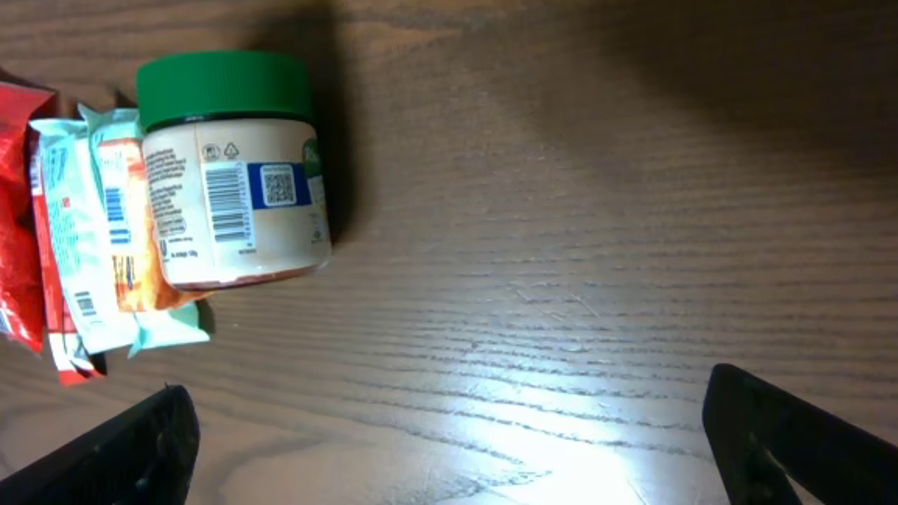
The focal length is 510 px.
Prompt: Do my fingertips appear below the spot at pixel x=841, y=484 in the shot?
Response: No

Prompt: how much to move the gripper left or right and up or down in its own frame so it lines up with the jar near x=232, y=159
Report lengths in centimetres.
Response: Left 7.4 cm; up 2.1 cm

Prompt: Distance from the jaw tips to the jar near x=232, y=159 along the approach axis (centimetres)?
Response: Approximately 10.2 cm

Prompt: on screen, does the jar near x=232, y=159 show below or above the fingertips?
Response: Above

